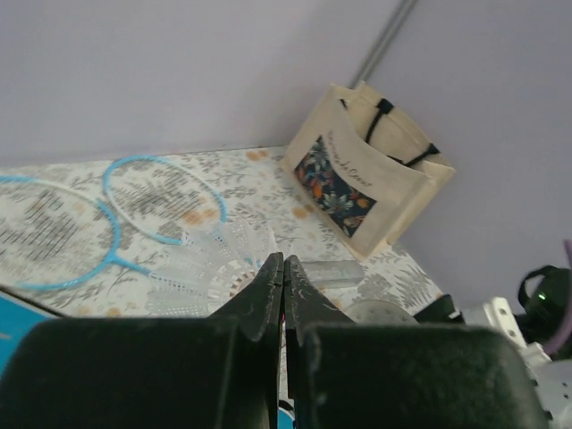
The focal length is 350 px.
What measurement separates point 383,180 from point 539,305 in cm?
38.0

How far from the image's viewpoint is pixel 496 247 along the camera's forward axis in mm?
808

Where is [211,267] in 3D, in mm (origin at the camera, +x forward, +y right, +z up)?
(619, -135, -89)

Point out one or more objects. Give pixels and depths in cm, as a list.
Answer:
- small white shuttlecock (210, 264): 62.4 cm

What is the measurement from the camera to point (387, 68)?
912mm

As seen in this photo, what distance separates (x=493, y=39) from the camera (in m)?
0.731

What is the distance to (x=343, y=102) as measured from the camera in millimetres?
730

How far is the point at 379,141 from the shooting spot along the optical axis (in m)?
0.880

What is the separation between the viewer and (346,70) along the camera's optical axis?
3.026 feet

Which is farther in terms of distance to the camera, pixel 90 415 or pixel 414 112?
pixel 414 112

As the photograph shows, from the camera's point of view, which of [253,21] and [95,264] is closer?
[95,264]

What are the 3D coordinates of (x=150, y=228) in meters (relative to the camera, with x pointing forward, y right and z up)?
(0.617, -0.243, -0.019)

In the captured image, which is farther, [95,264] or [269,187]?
[269,187]

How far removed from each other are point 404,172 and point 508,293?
0.423 meters

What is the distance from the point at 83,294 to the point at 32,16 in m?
0.377

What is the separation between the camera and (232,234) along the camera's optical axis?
69.3 cm

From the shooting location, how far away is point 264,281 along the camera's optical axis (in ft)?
0.355
